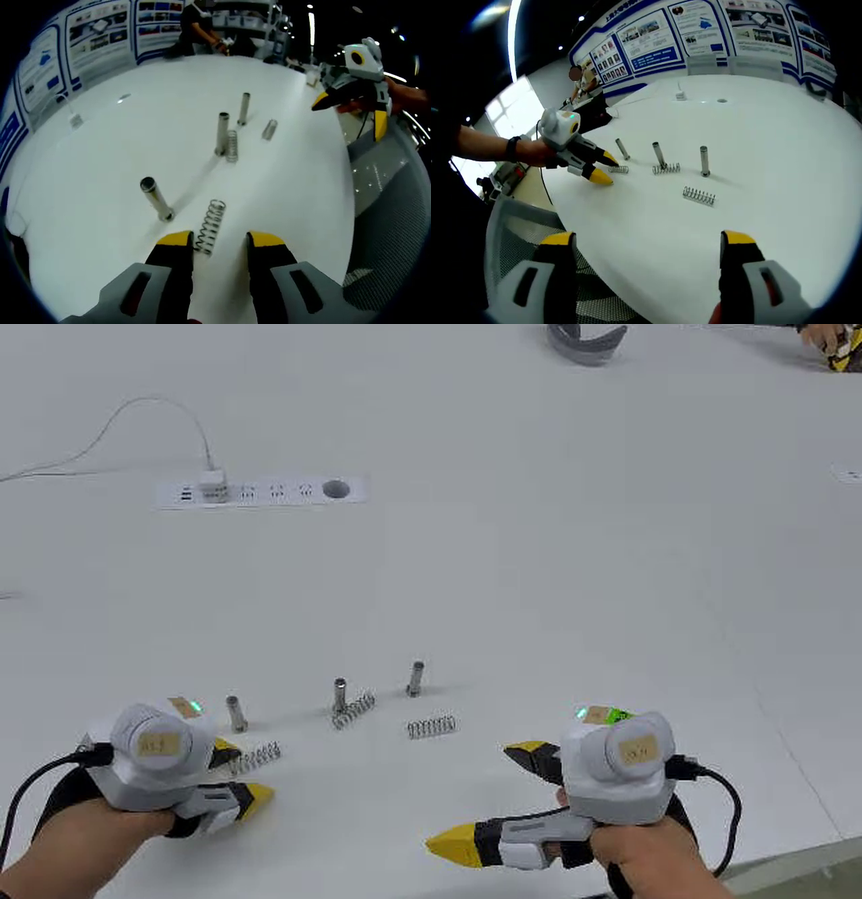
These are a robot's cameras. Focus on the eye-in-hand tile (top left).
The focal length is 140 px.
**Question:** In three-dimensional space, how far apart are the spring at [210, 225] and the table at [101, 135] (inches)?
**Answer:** about 10.3 in

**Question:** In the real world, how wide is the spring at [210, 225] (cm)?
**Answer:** about 1.7 cm

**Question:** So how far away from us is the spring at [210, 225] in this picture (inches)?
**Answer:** about 5.0 in

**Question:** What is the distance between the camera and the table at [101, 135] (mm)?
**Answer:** about 207 mm

